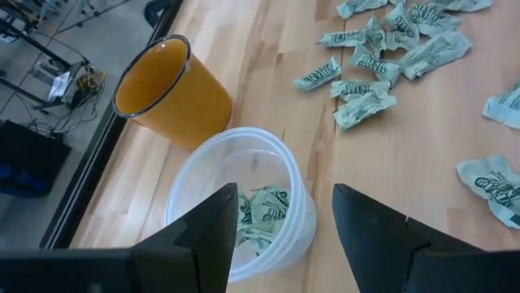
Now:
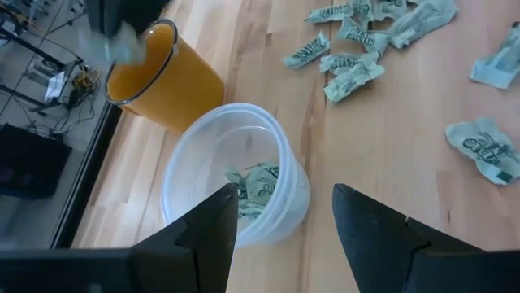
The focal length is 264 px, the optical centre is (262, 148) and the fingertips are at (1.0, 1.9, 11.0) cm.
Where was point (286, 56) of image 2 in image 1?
[296, 78]
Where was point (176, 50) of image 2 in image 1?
[188, 66]
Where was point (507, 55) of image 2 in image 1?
out of view
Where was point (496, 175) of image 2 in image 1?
[509, 218]
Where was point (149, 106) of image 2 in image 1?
[156, 119]
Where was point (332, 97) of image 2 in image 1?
[342, 123]
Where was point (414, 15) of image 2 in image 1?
[427, 47]
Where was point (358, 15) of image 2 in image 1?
[371, 42]
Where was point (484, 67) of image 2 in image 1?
[497, 105]
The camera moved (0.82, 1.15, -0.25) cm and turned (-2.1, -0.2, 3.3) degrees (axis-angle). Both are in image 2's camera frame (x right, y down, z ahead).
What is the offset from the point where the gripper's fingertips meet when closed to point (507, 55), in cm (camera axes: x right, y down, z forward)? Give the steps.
In image 1: out of view, so can't triangulate
Depth by eye ≈ 19.1 cm
Right of the camera ≈ 17.9 cm
Down from the camera ≈ -6.8 cm
From the fingertips = (right, down, depth) - fingertips = (17.9, -6.8, 19.1) - (1.0, 1.9, 11.0) = (16.9, -8.7, 8.1) cm
Between the fingers? no
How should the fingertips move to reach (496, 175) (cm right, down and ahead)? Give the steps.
In image 1: (509, 218)
Lens distortion: small
Corrected for the turn = (509, 218) rotated by (2.1, 0.2, -3.3) degrees = (512, 194)
Disparity in y = 194 - 175 = 19 px
Pixels from centre = 194 - 148 = 46 px
Depth = (focal length · move down - pixels from centre · move ahead) / disparity = (264 · 1.15 - 46 · (-0.25)) / 19 = (303.6 - (-11.5)) / 19 = 315.1 / 19 = 16.6 cm
Right of the camera ≈ 14.9 cm
Down from the camera ≈ 1.7 cm
From the fingertips = (right, down, depth) - fingertips = (14.9, 1.7, 16.6) - (1.0, 1.9, 11.0) = (13.9, -0.2, 5.6) cm
Between the fingers? no
